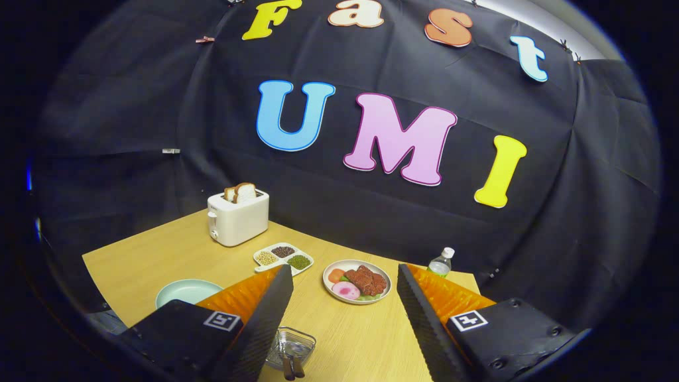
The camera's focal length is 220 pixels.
The actual distance between the white divided tray located at 282,258 and the pale green plate located at 185,291 is close to 13.1 inches.
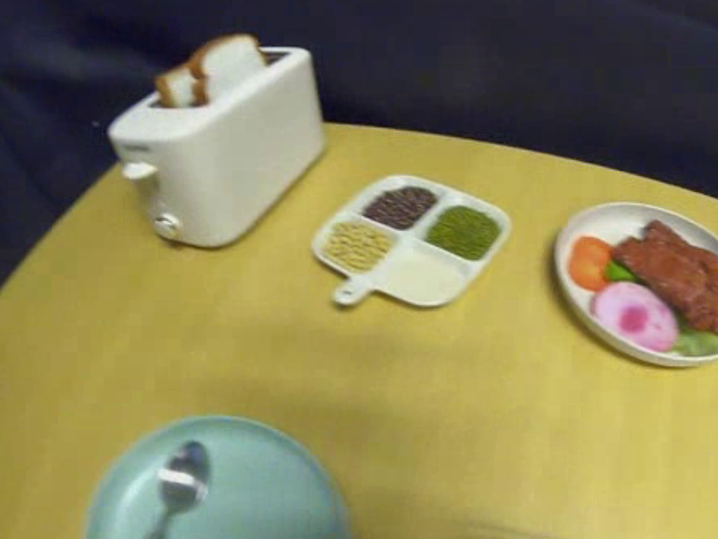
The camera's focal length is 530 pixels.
The actual distance between the white toaster located at 221,162 and the desk located at 441,460 is close to 14.0 inches.
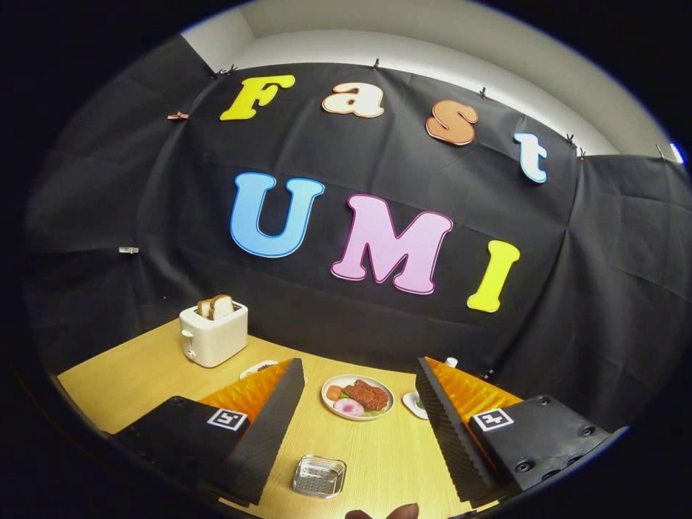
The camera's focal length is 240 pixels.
The actual distance between the white toaster located at 213,333 and the spot at pixel 375,352 is close to 21.3 inches.
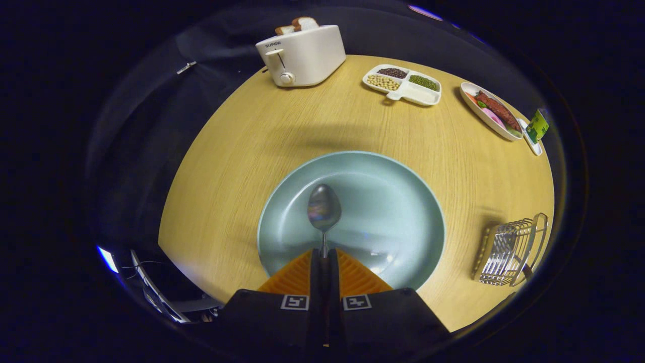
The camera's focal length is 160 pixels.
The actual distance between the divided dish located at 403,84 and the round wooden desk located at 252,150 is close to 12.8 inches.
